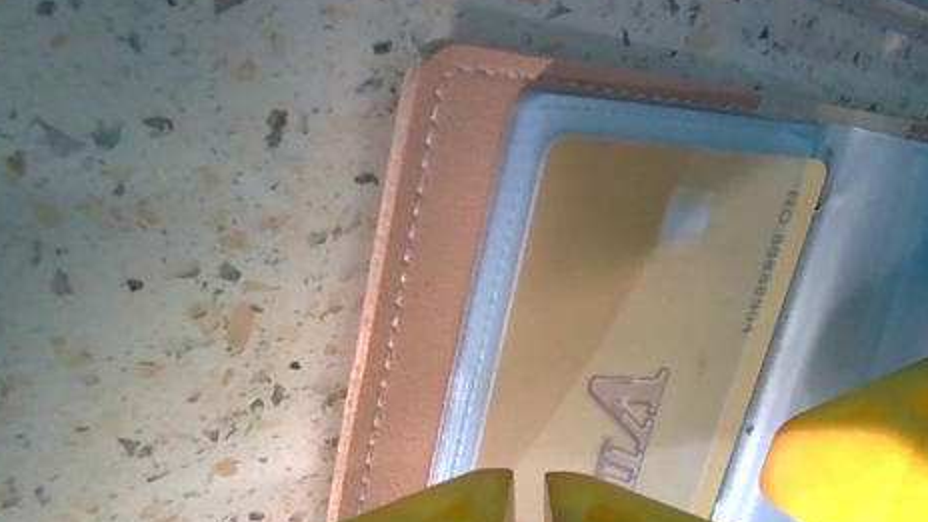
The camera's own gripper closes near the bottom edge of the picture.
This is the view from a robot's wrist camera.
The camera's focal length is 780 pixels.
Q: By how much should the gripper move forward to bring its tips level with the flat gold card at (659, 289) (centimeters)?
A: Approximately 3.0 centimeters.
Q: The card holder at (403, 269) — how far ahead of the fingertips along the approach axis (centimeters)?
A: Approximately 1.6 centimeters.
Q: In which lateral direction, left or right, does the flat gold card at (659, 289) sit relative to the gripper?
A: Right.
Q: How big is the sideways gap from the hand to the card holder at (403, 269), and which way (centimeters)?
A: 1.6 centimeters to the left.
